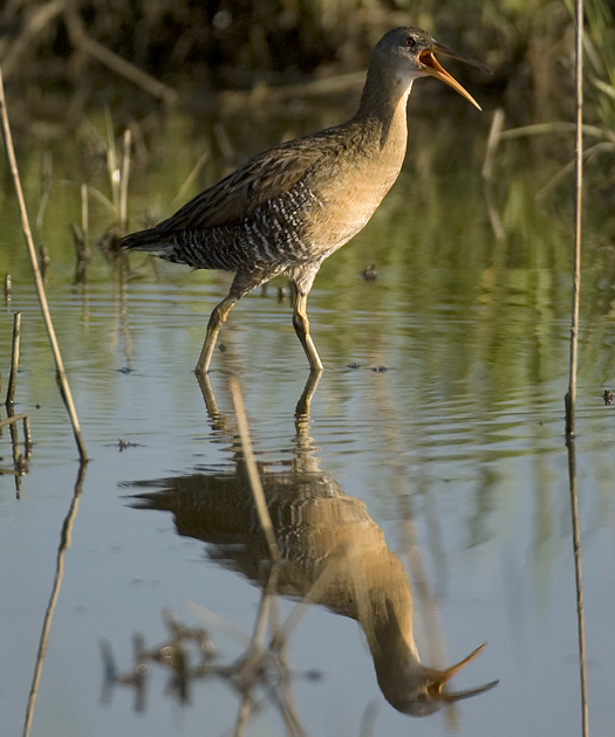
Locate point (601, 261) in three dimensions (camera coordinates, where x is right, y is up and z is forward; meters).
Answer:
(1.87, 0.68, 18.86)

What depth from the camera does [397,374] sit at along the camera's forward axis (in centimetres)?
1330

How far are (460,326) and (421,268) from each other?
3378mm

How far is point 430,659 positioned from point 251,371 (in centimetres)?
632

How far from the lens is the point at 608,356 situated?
13820 millimetres

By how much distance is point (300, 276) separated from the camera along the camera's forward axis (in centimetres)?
1416

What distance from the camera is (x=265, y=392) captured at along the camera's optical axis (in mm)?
12930

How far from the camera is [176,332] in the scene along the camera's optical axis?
15117 mm

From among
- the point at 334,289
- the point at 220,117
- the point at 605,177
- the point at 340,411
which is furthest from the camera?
the point at 220,117

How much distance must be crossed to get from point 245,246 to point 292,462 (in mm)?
3051

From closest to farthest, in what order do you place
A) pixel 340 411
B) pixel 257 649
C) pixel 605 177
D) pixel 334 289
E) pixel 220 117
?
pixel 257 649 → pixel 340 411 → pixel 334 289 → pixel 605 177 → pixel 220 117

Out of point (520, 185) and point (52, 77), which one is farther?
point (52, 77)

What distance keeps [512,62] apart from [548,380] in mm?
22305

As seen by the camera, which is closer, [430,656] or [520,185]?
[430,656]

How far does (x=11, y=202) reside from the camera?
22484mm

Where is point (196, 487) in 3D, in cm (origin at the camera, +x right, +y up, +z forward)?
(-37, -40, 999)

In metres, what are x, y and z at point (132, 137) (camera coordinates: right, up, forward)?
(-1.71, 2.27, 29.12)

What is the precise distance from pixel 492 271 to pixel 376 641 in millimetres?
10818

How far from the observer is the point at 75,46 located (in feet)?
128

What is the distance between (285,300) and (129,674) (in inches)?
397

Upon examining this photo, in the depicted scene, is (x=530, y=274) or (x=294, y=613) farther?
(x=530, y=274)

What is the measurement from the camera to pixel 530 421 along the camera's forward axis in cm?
1162

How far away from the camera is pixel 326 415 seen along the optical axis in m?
12.1
